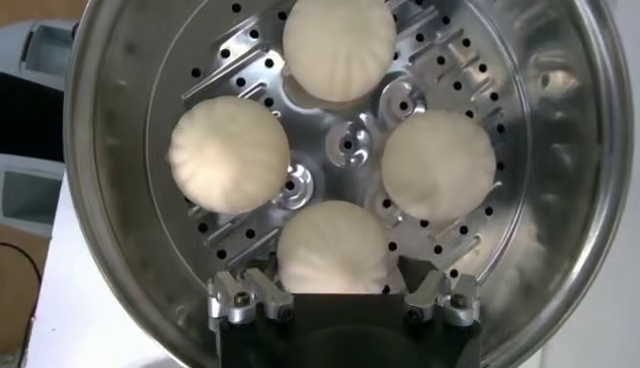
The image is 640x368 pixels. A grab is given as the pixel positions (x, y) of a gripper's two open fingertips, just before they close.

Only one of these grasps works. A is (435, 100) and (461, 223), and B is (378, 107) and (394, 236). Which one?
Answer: A

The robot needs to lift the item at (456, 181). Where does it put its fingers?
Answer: [[427, 101], [437, 231]]

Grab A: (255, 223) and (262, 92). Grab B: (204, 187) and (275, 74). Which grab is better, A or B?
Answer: A

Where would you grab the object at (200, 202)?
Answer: [[211, 221], [256, 92]]

